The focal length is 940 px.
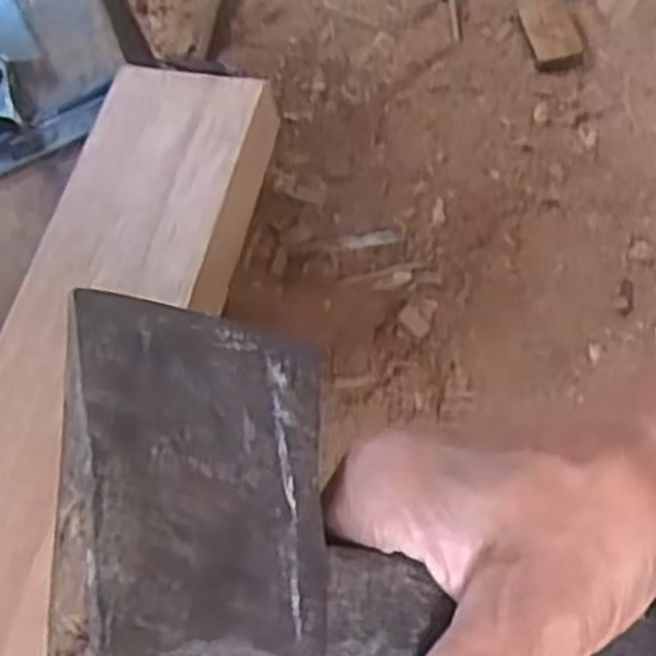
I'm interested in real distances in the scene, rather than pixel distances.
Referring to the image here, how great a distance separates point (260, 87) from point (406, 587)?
1.347ft

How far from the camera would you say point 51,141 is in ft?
2.18

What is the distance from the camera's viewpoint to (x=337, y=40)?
1.44 metres

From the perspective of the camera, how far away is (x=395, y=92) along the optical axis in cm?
141.7

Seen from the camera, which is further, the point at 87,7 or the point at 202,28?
the point at 202,28

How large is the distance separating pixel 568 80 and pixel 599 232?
0.27 m

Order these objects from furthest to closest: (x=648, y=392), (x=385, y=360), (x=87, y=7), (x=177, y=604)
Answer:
(x=385, y=360) → (x=87, y=7) → (x=648, y=392) → (x=177, y=604)

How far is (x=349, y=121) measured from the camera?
4.537 feet

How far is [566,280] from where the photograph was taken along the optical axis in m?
1.26

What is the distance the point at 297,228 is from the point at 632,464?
3.584 feet

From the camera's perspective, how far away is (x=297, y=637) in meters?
0.23

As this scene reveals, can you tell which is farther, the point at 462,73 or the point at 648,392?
the point at 462,73

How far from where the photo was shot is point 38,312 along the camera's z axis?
0.52 metres

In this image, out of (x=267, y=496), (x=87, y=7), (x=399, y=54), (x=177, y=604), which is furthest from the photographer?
(x=399, y=54)

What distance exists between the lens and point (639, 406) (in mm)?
272

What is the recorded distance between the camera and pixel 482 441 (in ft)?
0.89

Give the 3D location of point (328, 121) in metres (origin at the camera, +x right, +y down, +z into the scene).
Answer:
(0.000, -0.308, 1.386)

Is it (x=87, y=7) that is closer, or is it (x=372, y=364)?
(x=87, y=7)

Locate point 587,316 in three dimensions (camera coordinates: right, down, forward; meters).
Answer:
(0.347, -0.016, 1.246)

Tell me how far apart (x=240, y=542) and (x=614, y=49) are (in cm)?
136.1

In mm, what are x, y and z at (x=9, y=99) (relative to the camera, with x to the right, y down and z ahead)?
(-223, -161, 659)

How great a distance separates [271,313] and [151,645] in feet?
3.60

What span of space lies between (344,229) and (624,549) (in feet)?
3.60
